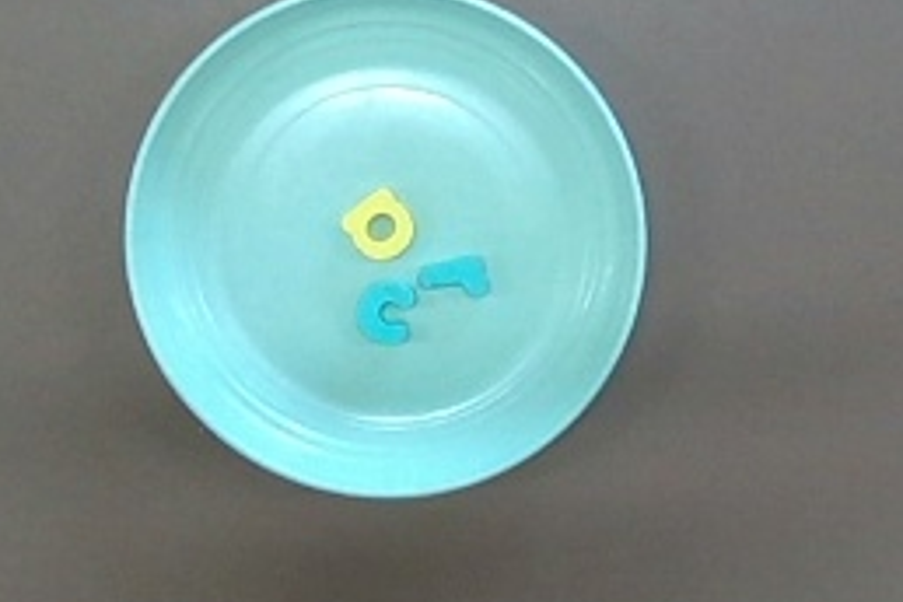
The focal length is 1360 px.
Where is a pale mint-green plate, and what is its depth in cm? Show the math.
Pixel: (365, 89)
Edges: (127, 239), (645, 239)
Size in pixels = 645 − 127 = 518 px
Physical size ≈ 19.6 cm
Distance = focal length × physical size / size in pixels = 1360 × 19.6 / 518 = 51.5 cm
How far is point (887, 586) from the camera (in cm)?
56.7
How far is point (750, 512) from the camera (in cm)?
56.1
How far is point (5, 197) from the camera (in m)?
0.535
